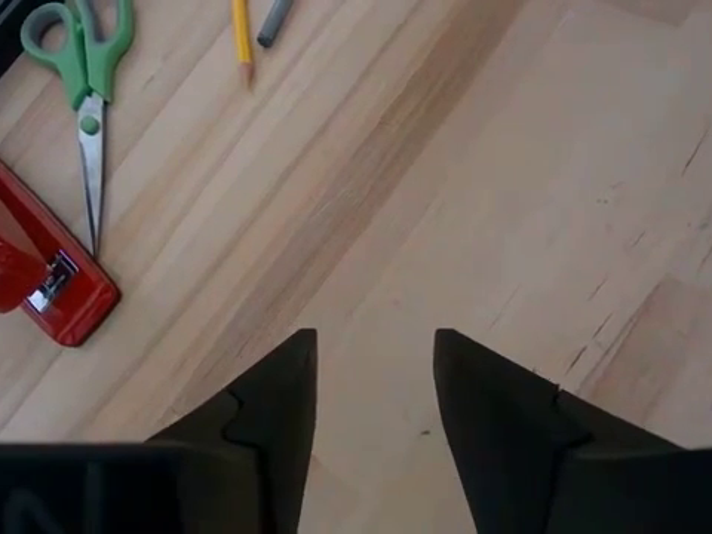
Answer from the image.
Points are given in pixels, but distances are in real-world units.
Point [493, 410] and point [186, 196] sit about 0.213 m from each other.
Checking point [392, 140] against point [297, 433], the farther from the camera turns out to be point [392, 140].
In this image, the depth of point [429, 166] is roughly 0.224 m.
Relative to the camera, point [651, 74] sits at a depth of 0.216 m.
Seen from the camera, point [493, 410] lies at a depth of 0.075 m.
